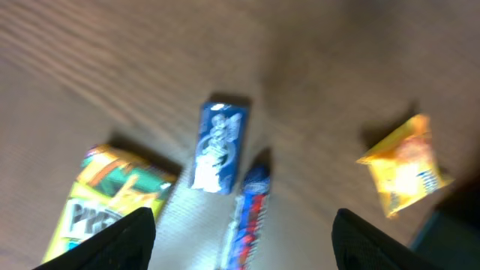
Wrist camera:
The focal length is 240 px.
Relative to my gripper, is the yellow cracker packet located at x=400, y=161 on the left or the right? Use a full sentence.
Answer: Horizontally, the yellow cracker packet located at x=400, y=161 is offset from the gripper to the right.
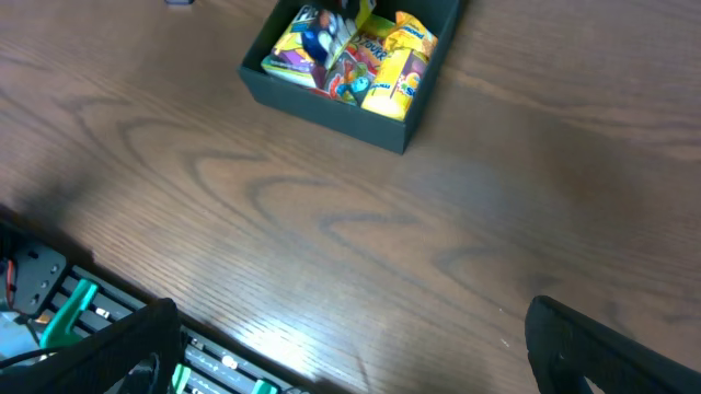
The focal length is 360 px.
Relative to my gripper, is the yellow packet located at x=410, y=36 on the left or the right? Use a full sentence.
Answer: Horizontally, the yellow packet located at x=410, y=36 is offset from the gripper to the right.
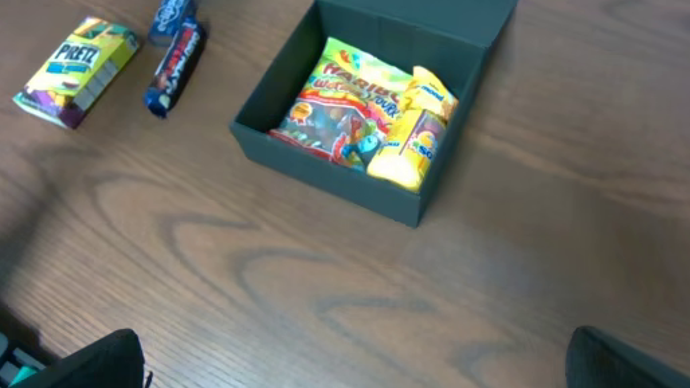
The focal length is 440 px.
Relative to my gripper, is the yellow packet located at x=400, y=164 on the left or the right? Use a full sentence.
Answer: Horizontally, the yellow packet is offset from the gripper to the right.
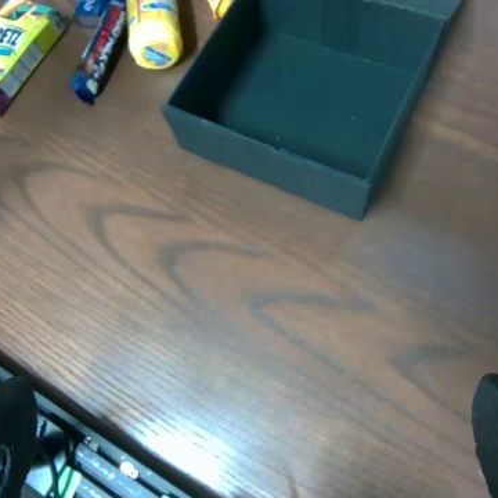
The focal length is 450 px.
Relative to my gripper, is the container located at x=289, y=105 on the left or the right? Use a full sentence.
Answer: Horizontally, the container located at x=289, y=105 is offset from the gripper to the right.
